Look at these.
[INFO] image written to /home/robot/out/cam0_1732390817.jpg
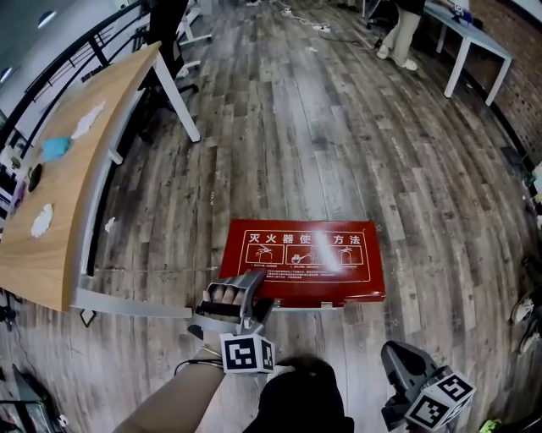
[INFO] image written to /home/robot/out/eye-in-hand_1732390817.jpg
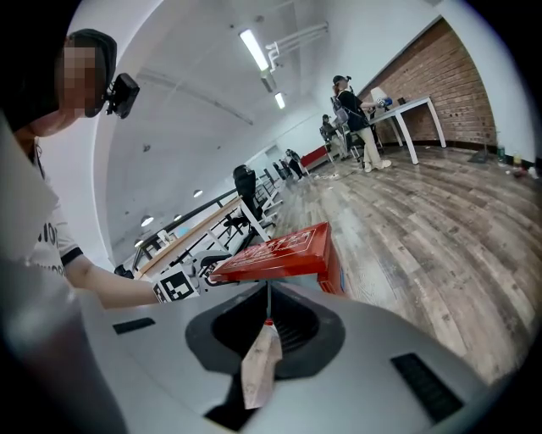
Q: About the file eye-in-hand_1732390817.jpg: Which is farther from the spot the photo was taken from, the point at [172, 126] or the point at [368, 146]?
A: The point at [172, 126] is farther.
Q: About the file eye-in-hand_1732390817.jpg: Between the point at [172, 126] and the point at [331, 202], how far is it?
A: approx 4.08 metres
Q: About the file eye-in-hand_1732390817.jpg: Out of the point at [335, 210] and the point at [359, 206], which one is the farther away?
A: The point at [335, 210] is deeper.
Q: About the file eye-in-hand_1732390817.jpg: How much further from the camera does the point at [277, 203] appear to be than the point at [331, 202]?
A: 1.85 metres.
